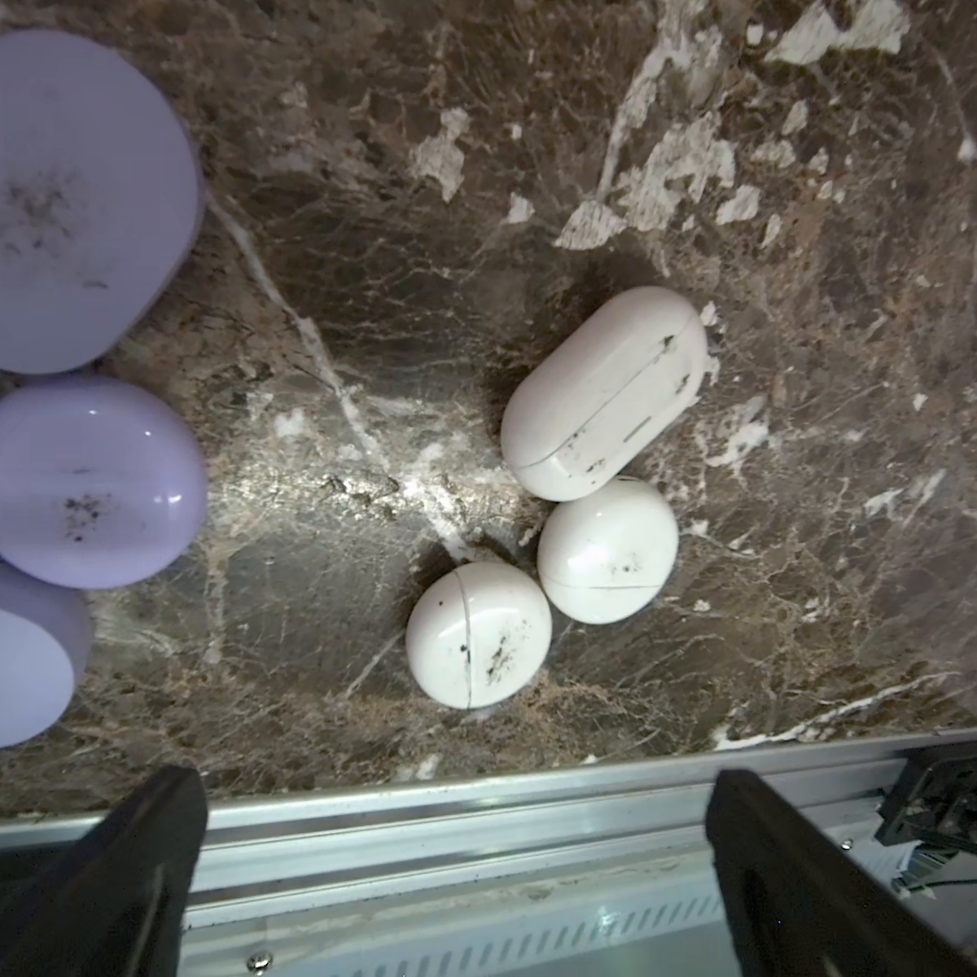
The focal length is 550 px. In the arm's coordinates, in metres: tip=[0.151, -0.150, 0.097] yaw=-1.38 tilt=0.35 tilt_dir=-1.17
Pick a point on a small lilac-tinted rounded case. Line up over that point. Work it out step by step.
Small lilac-tinted rounded case: at (84, 473)
Going straight down, the gripper lands at: (361, 551)
Gap right in the picture ≈ -0.062 m
Gap up in the picture ≈ 0.039 m
Picture right, in the arm's axes = (cos(yaw), sin(yaw)) = (cos(-1.38), sin(-1.38)) = (0.190, -0.982)
Picture up, in the arm's axes = (-sin(yaw), cos(yaw)) = (0.982, 0.190)
Move = gap right · picture right + gap up · picture up = -0.062 · (0.190, -0.982) + 0.039 · (0.982, 0.190) = (0.027, 0.068) m
Goal = tip + move = (0.151, -0.150) + (0.027, 0.068) = (0.178, -0.082) m
Distance to move = √(0.027² + 0.068²) = 0.073 m
Already lined up (within 0.02 m)? 0.073 ≥ 0.02, so no
